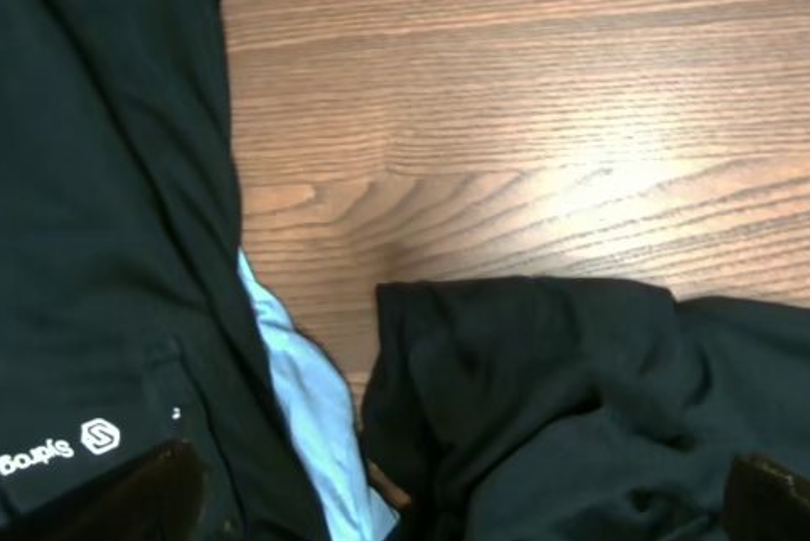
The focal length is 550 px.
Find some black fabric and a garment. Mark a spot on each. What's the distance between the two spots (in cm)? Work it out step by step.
Black fabric: pixel (571, 400), depth ≈ 35.0 cm
Garment: pixel (314, 393), depth ≈ 35.1 cm
Offset in the image plane ≈ 16.5 cm
Depth offset = 35.1 - 35.0 = 0.1 cm
Distance = √(offset in the image plane² + depth offset²) = √(16.5² + 0.1²) = 16.5 cm
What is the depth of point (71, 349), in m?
0.33
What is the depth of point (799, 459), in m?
0.35
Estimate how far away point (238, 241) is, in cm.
34.7
